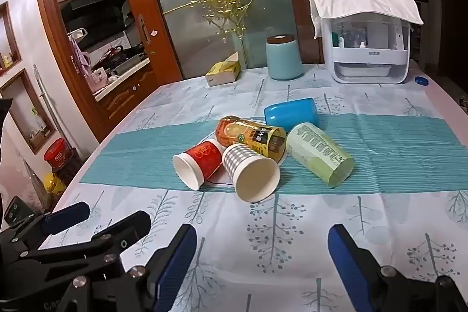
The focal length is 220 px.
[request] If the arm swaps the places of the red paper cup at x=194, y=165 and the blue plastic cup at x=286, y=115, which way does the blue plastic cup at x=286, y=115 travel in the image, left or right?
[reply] left
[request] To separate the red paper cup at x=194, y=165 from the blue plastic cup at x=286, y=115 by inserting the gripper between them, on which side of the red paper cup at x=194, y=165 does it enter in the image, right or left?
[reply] right
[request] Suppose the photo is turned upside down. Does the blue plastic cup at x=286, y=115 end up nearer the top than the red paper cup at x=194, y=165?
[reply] no
